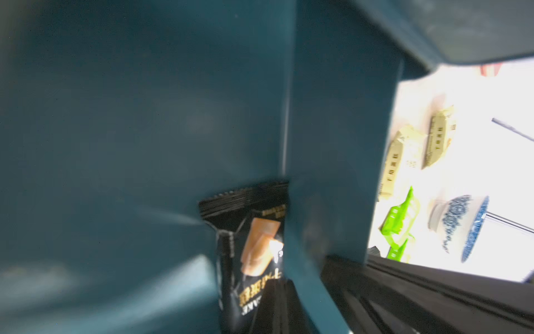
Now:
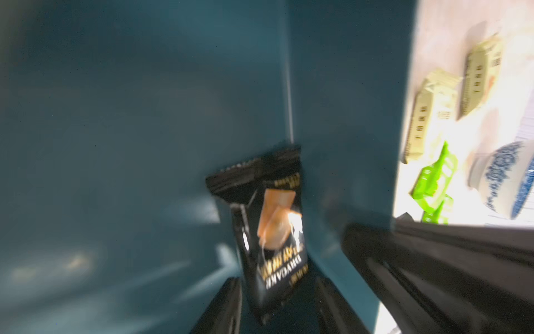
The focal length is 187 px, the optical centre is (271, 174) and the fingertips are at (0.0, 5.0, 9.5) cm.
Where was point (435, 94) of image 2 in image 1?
[405, 145]
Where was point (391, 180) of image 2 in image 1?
[368, 218]
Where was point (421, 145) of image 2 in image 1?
[391, 187]
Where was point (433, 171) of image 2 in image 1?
[399, 211]
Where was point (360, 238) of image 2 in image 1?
[337, 269]
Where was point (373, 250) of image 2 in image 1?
[348, 281]
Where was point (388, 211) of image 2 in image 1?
[363, 246]
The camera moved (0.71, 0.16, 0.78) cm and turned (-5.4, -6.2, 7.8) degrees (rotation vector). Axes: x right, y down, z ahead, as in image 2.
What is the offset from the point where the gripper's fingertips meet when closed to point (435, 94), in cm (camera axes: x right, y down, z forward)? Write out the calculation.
Match in image 1: (405, 145)
Lens distortion: small
With the camera's turn undone = (405, 145) rotated by (5.4, 6.2, -7.8) degrees = (435, 101)
Disparity in y = 101 - 94 = 7 px, too small to triangulate
Depth by eye: about 17.5 cm
Right of the camera: about 15.3 cm
Down from the camera: about -7.1 cm
Offset = (right, down, depth) - fingertips = (15.3, -7.1, 17.5) - (0.0, 5.0, 9.5) = (15.3, -12.1, 8.0) cm
If I closed now, would that point be between the fingertips? no
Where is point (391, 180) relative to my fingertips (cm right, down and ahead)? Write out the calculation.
Match in image 1: (368, 218)
Lens distortion: small
With the camera's turn undone = (368, 218) rotated by (5.4, 6.2, -7.8) degrees = (398, 187)
Disparity in x = 398 - 391 = 7 px, too small to triangulate
Depth by eye: about 7.6 cm
Right of the camera = (x - centre x) * depth / focal length = (391 - 271) * 7.6 / 187 = 4.9 cm
Down from the camera = (y - centre y) * depth / focal length = (180 - 174) * 7.6 / 187 = 0.2 cm
Offset = (right, down, depth) - fingertips = (4.9, 0.2, 7.6) - (0.0, 5.0, 9.5) = (4.9, -4.8, -1.9) cm
If I closed now, would that point be between the fingertips? no
